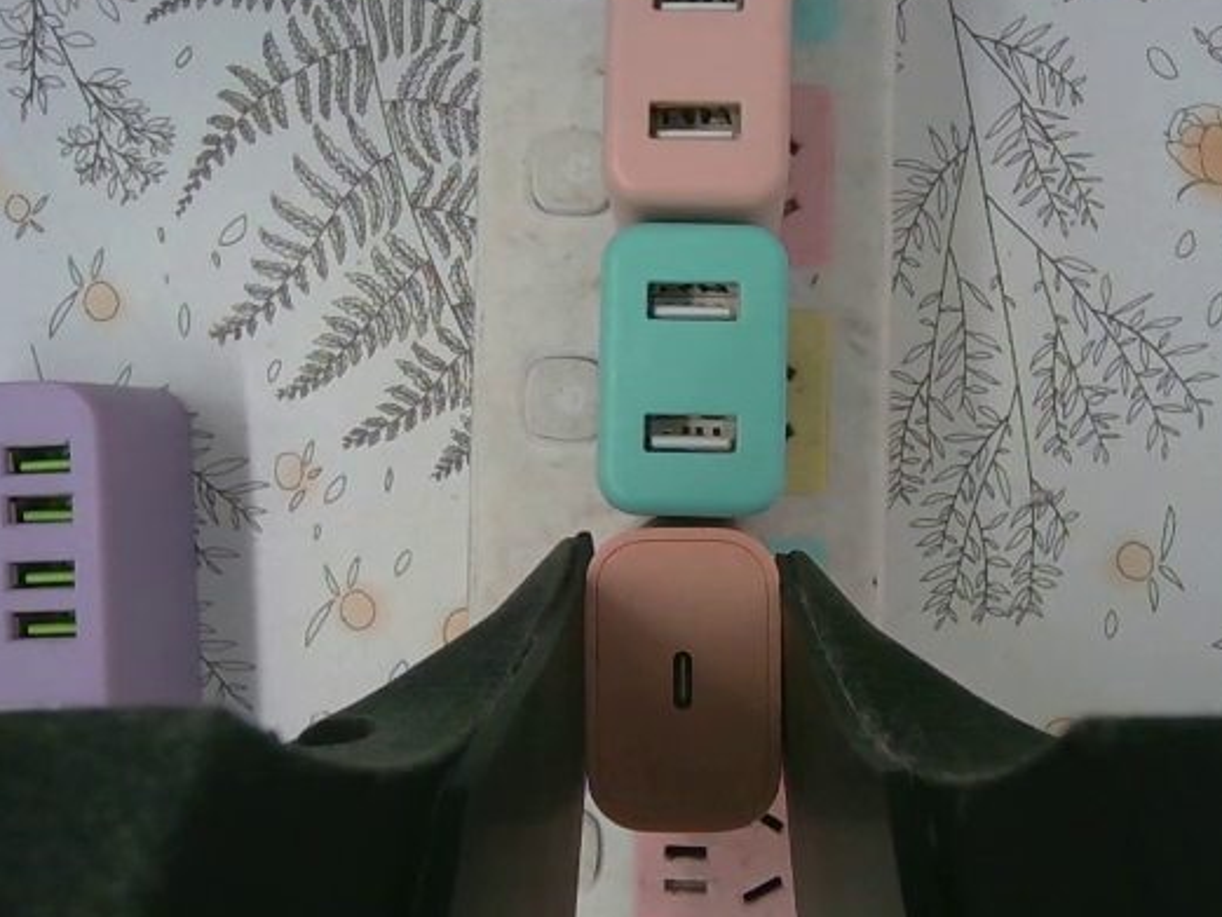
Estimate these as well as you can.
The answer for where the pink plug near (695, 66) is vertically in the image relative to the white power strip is up.
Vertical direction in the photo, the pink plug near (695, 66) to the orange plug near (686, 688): down.
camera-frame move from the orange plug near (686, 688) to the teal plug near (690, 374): 0.001 metres right, 0.042 metres up and 0.002 metres back
